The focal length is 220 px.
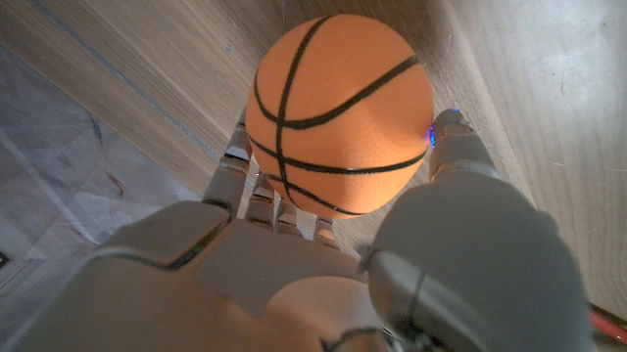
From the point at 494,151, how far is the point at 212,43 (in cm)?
27.1

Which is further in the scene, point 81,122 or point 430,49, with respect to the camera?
point 81,122

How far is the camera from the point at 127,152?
0.515 meters

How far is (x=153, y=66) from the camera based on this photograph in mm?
278

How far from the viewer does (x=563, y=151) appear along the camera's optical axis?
157mm

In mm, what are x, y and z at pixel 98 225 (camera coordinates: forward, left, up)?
(459, 461, -81)

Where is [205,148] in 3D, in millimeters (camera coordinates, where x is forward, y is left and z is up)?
(377, 194, 57)

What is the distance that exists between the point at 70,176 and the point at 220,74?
46.5cm

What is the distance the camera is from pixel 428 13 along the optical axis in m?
0.134

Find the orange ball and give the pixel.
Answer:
(337, 111)

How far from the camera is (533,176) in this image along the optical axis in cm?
17.9

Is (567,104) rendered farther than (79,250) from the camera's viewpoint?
No

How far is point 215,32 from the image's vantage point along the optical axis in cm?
20.5

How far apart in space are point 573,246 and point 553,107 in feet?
0.522

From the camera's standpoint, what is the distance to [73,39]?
30.7cm

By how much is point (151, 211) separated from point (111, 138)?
0.179 metres

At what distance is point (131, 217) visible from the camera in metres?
0.495

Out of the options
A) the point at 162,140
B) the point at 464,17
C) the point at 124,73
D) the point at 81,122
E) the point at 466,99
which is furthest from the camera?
the point at 81,122
